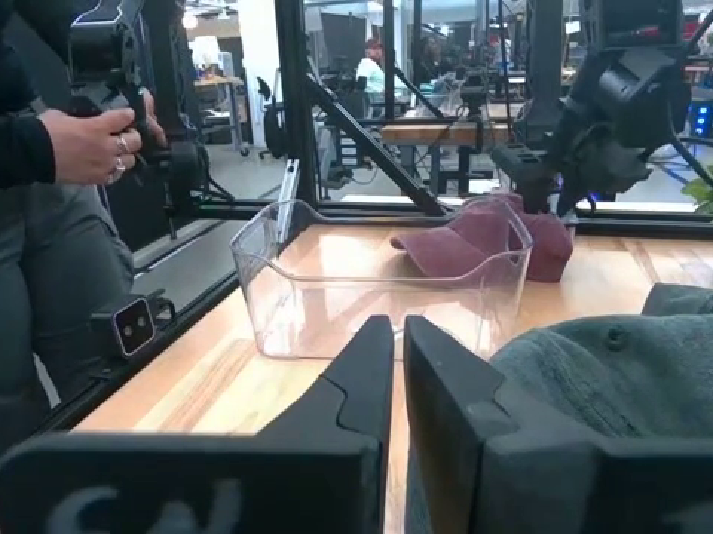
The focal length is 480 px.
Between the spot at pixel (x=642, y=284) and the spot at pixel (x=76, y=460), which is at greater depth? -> the spot at pixel (x=642, y=284)
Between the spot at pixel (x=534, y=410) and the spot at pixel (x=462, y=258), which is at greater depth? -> the spot at pixel (x=462, y=258)
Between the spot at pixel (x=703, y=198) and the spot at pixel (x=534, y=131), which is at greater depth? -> the spot at pixel (x=534, y=131)
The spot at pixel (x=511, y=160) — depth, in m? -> 0.550 m
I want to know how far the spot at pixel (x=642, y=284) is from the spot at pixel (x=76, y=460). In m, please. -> 0.639 m
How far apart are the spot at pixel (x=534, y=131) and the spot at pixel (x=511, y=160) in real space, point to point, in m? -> 0.134 m
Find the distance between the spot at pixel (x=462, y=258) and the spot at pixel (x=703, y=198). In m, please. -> 0.269 m
